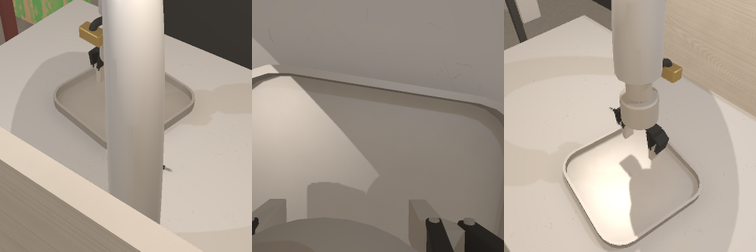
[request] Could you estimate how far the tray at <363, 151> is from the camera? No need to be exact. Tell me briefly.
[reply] The camera sees the tray at <363, 151> at a depth of 22 cm.
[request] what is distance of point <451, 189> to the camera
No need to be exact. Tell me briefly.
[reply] In camera coordinates, point <451, 189> has a depth of 23 cm.
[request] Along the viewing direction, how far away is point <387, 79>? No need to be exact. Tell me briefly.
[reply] In camera coordinates, point <387, 79> has a depth of 22 cm.
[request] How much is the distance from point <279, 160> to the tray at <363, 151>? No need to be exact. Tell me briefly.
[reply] Between point <279, 160> and the tray at <363, 151>, the distance is 7 cm.
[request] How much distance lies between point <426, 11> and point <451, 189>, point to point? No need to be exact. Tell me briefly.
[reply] A string stretched from point <426, 11> to point <451, 189> would measure 15 cm.
